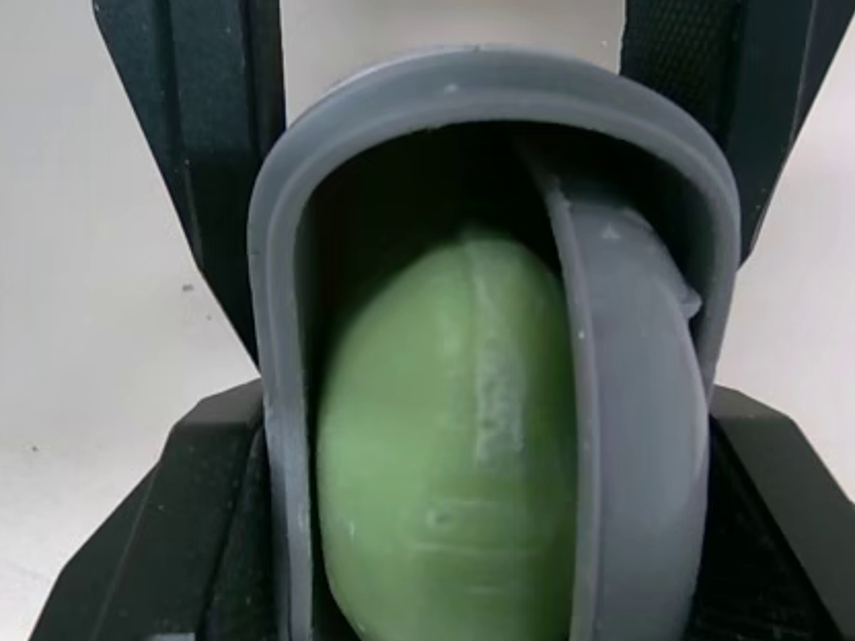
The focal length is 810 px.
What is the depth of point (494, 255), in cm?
6.0
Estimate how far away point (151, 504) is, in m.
0.064
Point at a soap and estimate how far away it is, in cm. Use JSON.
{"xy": [444, 430], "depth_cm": 5.8}
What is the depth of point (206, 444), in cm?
7.0
